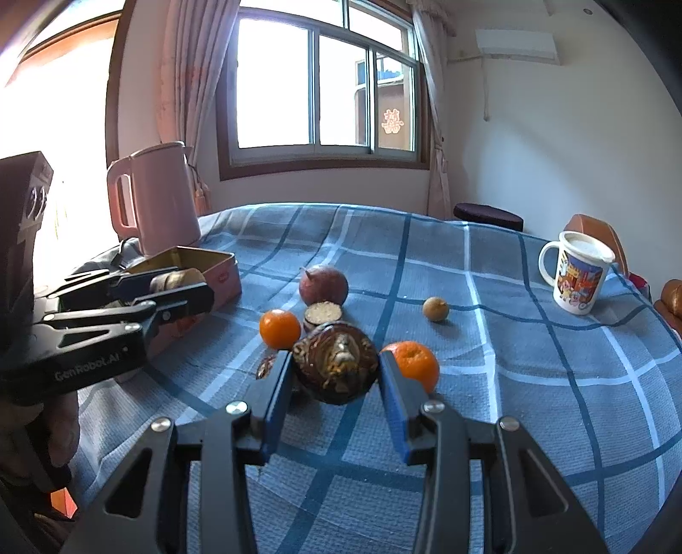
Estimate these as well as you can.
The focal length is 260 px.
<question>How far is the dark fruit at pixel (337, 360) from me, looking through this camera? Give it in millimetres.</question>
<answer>about 106 mm</answer>
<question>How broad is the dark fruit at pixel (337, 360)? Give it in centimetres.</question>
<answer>about 3.7 cm</answer>
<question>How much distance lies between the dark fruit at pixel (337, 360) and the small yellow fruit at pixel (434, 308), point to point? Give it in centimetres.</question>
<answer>about 17.8 cm</answer>
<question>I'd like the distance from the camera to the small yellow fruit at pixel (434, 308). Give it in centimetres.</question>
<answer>about 25.2 cm</answer>
